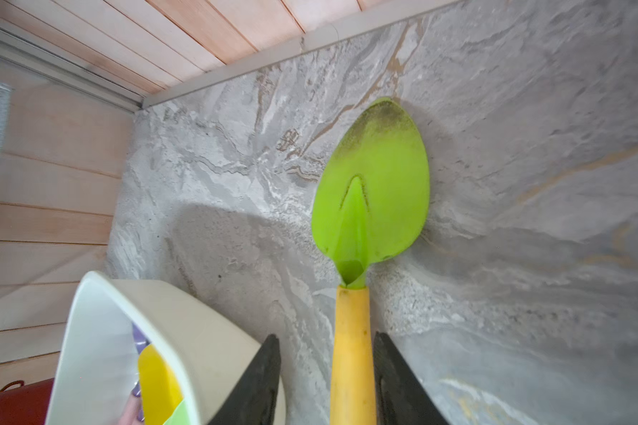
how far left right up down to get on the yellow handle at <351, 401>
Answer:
Right 0.4 in; down 1.3 in
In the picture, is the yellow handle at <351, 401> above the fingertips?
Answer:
No
